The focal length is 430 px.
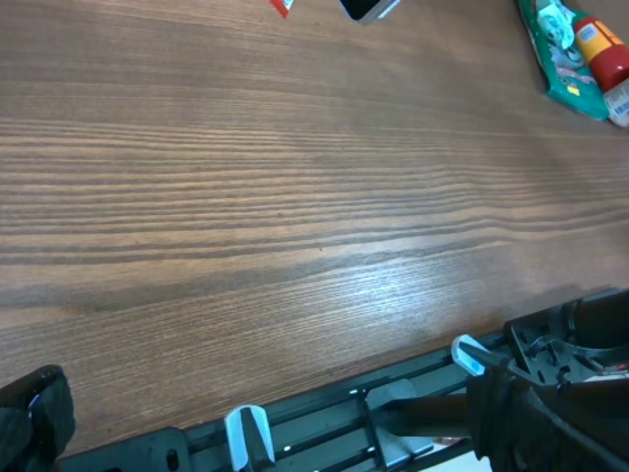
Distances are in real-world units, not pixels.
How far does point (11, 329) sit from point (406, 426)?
0.854 feet

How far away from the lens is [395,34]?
555 mm

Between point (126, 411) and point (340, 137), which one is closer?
point (126, 411)

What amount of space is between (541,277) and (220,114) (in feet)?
1.263

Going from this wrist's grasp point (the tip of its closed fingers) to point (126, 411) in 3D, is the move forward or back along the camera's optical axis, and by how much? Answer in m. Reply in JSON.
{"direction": "forward", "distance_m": 0.157}

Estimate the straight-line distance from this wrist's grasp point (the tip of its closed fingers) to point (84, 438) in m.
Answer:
0.207

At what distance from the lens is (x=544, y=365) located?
38.7 cm

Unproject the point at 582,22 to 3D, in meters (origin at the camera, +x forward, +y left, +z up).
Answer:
(0.802, -0.478, 0.382)

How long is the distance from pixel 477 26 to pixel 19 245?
0.679 metres

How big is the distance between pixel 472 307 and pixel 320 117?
0.781 feet

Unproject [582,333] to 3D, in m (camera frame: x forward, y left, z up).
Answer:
(0.409, -0.244, -0.089)

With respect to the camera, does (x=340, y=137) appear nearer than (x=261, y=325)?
No

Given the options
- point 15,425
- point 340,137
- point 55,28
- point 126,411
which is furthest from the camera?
point 340,137

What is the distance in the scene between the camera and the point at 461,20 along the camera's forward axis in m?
0.654

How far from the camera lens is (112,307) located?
0.888 ft

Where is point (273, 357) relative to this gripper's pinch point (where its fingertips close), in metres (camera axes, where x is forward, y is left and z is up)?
(0.216, 0.021, -0.055)

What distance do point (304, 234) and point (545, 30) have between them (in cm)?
62.7

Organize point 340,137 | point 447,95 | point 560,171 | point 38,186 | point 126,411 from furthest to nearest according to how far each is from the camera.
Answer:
point 560,171
point 447,95
point 340,137
point 38,186
point 126,411

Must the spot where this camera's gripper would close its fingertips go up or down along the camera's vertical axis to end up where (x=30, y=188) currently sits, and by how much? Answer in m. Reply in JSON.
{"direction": "up", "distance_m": 0.067}

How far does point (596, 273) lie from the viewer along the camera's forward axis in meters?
0.541

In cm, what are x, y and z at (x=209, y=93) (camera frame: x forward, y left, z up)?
(37.8, 9.6, 12.9)

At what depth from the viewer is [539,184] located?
1.851 feet

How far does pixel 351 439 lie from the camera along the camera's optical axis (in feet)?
0.960

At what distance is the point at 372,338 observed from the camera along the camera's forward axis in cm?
35.6

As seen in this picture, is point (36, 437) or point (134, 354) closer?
point (36, 437)

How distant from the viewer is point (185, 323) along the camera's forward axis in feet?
0.951

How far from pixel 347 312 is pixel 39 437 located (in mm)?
289
